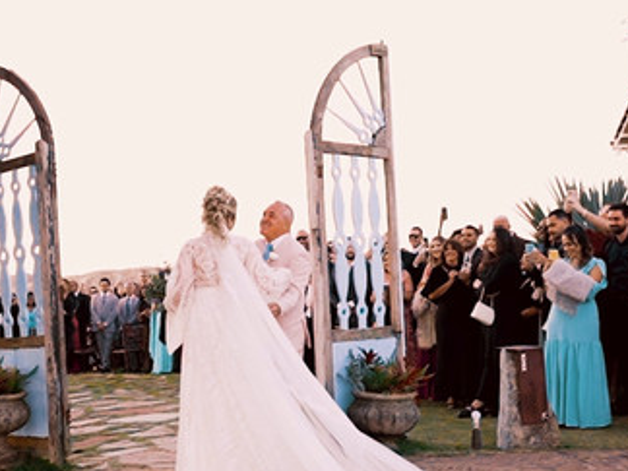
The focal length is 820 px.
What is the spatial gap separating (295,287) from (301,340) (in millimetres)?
497

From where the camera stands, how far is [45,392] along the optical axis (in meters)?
6.32

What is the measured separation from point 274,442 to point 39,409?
2.35 m

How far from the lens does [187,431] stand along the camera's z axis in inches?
212

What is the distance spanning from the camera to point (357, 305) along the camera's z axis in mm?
7124

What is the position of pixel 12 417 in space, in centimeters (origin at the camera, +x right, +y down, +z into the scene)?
(-237, 144, 616)

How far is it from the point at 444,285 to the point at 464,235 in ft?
2.34

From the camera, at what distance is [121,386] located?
43.4 feet

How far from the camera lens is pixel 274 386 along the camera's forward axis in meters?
5.24

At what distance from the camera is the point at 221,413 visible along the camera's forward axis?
5.31 m

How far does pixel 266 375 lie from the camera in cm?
528

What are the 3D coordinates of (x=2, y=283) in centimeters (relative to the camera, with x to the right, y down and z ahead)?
(-261, 41, 660)

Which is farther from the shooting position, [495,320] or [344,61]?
[495,320]

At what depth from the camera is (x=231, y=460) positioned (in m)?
5.17

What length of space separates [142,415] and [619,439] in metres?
5.03

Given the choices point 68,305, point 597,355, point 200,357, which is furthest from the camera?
point 68,305

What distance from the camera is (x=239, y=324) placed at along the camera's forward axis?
5.43 metres

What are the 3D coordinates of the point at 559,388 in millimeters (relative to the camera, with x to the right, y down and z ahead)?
(2288, 1475, 8245)

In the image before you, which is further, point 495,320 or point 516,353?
point 495,320

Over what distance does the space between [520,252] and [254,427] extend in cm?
469

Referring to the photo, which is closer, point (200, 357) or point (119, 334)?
point (200, 357)

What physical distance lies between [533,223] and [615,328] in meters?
4.74

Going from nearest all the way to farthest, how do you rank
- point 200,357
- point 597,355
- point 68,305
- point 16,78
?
point 200,357, point 16,78, point 597,355, point 68,305
